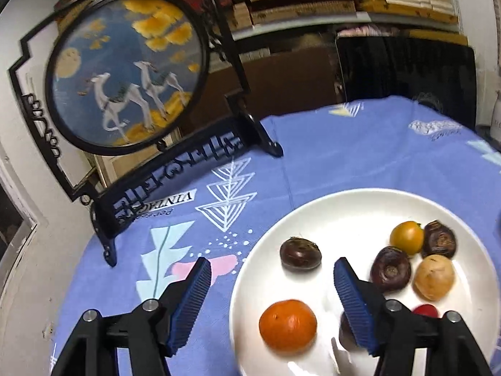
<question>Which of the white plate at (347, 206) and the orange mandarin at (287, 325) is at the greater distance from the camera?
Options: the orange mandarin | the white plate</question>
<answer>the white plate</answer>
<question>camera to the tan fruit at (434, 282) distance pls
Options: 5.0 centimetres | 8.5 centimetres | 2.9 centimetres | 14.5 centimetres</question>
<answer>14.5 centimetres</answer>
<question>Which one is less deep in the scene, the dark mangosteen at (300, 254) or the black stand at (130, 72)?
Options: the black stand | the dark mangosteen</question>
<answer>the dark mangosteen</answer>
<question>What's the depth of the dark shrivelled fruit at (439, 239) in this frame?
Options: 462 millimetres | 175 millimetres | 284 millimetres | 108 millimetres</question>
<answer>175 millimetres</answer>
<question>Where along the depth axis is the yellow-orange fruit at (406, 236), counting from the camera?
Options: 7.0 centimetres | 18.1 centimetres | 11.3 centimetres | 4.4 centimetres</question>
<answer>18.1 centimetres</answer>
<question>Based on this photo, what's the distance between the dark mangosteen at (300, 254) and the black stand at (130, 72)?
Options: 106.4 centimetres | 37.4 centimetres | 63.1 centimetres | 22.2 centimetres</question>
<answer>37.4 centimetres</answer>
